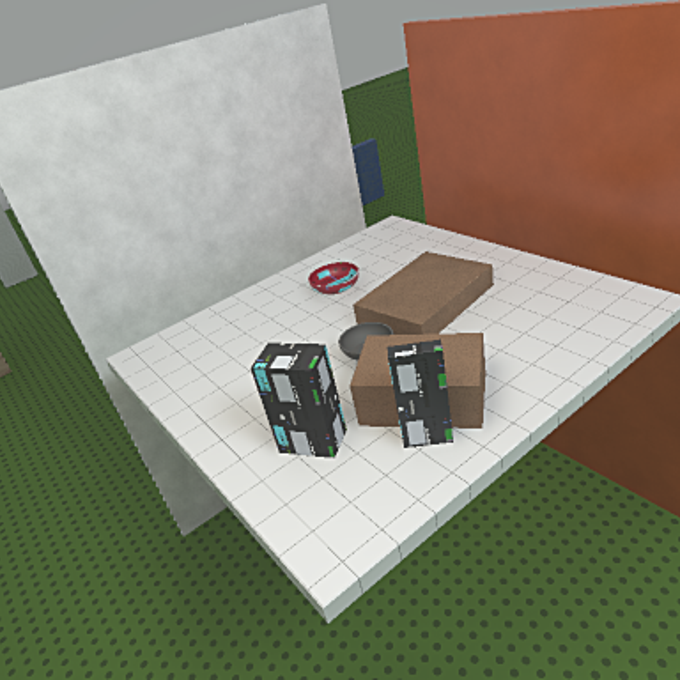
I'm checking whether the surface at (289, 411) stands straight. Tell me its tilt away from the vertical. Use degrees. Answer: 0°
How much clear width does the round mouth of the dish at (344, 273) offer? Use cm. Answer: 9 centimeters
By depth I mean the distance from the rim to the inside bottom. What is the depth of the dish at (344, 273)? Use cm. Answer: 2 centimeters
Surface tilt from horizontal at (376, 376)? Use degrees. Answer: 1°
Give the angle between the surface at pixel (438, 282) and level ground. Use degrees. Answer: 0°
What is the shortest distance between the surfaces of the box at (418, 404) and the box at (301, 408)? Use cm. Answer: 8 centimeters
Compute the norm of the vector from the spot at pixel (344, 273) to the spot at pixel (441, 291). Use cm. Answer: 26 centimeters
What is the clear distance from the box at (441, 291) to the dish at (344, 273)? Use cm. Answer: 8 centimeters
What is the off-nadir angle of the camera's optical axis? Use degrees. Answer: 57°
